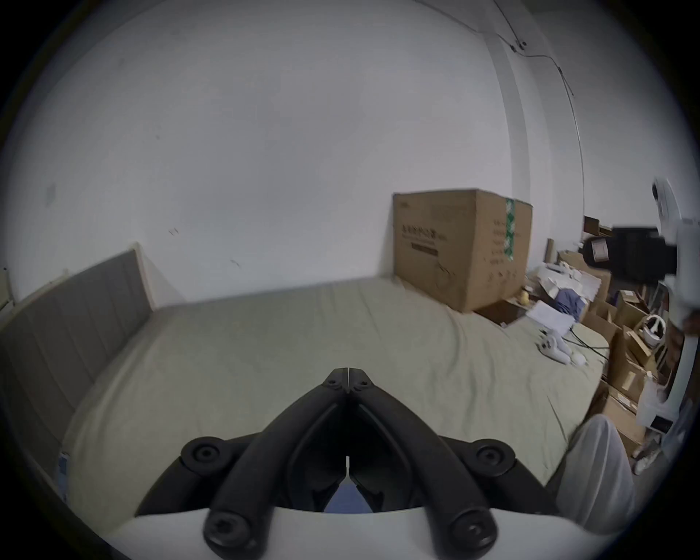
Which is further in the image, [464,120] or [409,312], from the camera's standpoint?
[464,120]

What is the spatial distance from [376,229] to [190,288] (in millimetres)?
1120

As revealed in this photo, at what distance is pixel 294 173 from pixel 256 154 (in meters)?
0.226

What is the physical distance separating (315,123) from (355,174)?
36.8 centimetres

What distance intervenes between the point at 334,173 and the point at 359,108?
44.6 centimetres

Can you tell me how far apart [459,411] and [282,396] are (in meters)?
0.400

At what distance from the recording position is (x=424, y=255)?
0.989 m

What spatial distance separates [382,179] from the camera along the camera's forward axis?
3.650ft

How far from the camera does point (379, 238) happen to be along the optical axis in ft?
4.022

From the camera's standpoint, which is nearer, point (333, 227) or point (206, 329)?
point (206, 329)

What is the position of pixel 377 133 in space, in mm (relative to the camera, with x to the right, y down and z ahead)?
(157, -857, 1004)

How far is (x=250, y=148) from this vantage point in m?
0.824

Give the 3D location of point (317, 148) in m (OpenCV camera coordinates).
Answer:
(-0.172, -0.695, 0.938)

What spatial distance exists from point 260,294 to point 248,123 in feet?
2.965

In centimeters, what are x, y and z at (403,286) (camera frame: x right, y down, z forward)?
(28.7, 2.8, 109.2)

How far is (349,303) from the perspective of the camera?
899 mm

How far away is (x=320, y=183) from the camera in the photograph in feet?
3.305

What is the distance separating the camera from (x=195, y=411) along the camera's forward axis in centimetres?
33.2

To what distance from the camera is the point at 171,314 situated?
2.553 feet

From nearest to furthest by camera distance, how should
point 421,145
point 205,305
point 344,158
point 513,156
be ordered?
point 205,305
point 344,158
point 421,145
point 513,156

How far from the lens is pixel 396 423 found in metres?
0.061

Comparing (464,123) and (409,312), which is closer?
(409,312)

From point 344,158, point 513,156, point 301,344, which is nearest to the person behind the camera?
point 301,344
